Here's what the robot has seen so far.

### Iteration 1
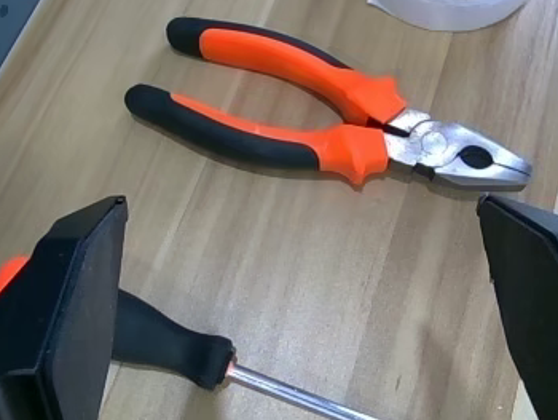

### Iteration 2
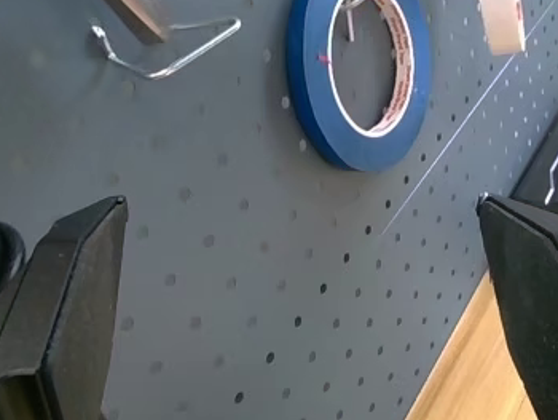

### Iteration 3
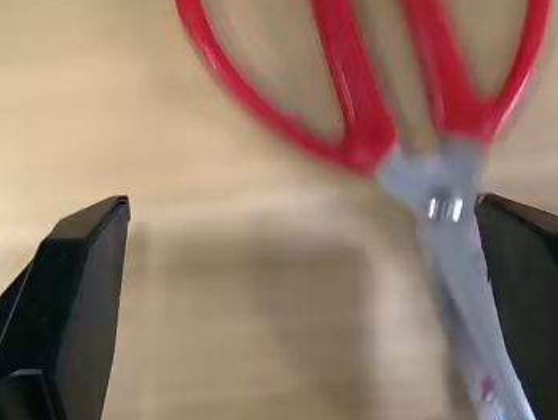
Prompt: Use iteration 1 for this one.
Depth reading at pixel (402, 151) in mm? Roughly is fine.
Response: Around 254mm

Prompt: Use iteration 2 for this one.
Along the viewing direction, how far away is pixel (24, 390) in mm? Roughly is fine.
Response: Around 80mm

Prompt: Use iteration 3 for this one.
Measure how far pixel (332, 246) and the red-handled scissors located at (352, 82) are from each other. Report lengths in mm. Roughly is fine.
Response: Around 41mm

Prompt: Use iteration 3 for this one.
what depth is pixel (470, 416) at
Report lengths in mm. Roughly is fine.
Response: Around 150mm

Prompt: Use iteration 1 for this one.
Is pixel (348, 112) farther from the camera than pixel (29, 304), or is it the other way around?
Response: Pixel (348, 112)

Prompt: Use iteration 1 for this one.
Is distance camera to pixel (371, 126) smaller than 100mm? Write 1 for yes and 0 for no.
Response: 0

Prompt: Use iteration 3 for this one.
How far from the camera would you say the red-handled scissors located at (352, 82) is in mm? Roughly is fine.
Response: Around 153mm

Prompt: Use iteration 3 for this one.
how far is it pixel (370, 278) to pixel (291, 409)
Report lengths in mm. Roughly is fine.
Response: Around 37mm

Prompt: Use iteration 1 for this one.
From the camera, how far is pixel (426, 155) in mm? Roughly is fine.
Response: Around 253mm

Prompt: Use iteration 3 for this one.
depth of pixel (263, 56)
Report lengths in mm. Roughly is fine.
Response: Around 163mm

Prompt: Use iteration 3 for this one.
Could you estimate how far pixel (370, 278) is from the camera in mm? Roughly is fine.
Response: Around 155mm

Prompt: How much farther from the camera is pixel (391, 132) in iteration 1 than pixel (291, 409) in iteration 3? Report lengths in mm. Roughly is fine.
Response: 106mm

